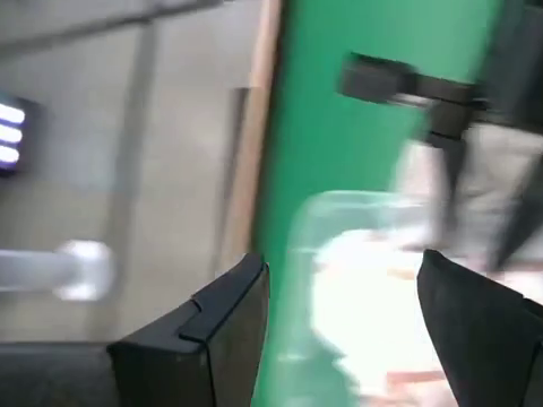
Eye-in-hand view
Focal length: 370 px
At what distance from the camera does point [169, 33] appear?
Around 196.1 centimeters.

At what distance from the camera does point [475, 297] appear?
Around 7.0 centimeters.

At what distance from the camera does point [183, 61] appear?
Around 187.4 centimeters.

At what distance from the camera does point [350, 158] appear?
Around 45.2 centimeters.

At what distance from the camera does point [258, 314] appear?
Around 8.9 centimeters.

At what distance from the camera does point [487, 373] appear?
Around 6.6 centimeters.

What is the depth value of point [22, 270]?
Around 163.3 centimeters.

